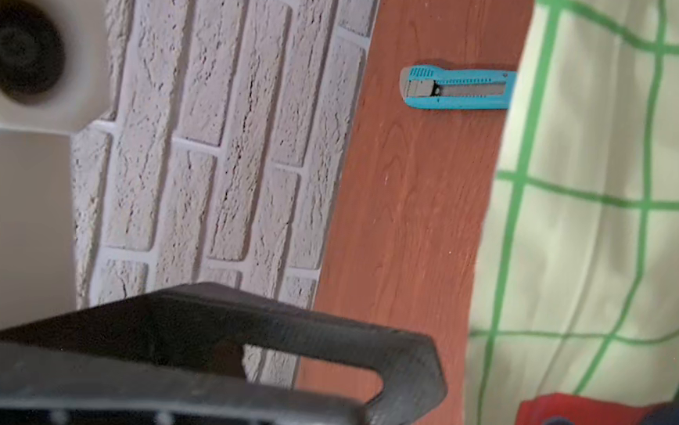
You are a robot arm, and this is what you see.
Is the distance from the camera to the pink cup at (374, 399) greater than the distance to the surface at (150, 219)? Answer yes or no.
not in the image
How far into the scene is the surface at (195, 36), counting from the camera, in inches? Number only.
23.6
Is the teal cutter at (458, 88) less than 10 inches away from where the picture was taken? Answer yes or no.
no
